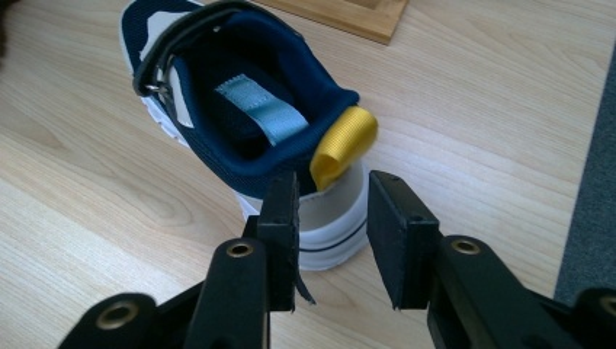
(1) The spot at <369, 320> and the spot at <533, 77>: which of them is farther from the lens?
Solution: It's the spot at <533, 77>.
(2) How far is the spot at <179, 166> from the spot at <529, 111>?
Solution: About 0.250 meters.
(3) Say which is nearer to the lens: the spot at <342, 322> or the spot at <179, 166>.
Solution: The spot at <342, 322> is closer.
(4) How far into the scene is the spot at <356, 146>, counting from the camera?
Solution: That's 0.102 meters.
